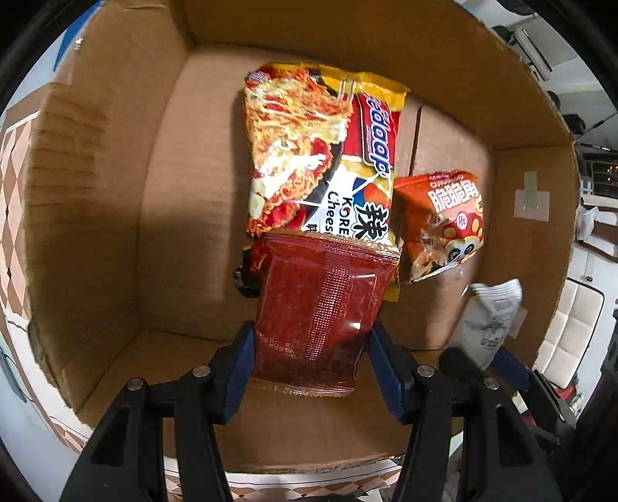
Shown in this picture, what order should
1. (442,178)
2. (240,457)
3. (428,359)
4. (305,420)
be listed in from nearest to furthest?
(240,457)
(305,420)
(442,178)
(428,359)

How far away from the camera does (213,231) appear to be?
0.148 m

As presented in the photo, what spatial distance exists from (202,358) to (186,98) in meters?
0.184

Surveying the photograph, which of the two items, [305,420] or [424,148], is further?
[424,148]

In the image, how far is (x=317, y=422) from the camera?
0.114 meters

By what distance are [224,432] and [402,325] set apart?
0.167 metres

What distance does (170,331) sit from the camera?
0.156m

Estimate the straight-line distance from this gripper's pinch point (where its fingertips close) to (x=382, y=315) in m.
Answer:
0.084

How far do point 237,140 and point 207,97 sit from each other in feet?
0.144

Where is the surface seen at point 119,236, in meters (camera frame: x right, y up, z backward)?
(-0.118, 0.016, -0.110)

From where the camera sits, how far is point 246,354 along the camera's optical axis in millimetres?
89

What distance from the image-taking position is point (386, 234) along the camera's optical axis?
5.33 inches

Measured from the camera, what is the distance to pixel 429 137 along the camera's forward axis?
0.161 meters

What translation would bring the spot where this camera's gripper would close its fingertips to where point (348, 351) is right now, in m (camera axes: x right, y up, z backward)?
(0.017, -0.005, 0.030)

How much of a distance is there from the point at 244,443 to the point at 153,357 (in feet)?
0.279

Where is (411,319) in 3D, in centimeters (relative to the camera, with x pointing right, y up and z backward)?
(9.0, -5.1, -19.7)

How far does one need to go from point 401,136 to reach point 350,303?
0.141 m

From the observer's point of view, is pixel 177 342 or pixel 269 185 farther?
pixel 177 342

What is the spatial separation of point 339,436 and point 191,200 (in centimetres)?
17.2

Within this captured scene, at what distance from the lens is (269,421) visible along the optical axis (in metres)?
0.108

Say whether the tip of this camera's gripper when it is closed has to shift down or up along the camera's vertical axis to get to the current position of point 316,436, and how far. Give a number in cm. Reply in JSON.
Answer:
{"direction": "down", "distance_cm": 5.9}

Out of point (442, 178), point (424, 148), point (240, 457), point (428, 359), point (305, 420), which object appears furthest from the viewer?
point (428, 359)

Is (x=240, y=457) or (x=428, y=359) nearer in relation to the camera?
(x=240, y=457)

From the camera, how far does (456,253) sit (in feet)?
0.483

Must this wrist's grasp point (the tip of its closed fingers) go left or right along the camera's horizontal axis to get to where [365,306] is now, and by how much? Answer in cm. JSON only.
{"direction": "right", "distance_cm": 2.3}

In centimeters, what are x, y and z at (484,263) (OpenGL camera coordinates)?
(18.1, -0.1, -20.2)

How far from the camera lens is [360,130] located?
0.390 feet
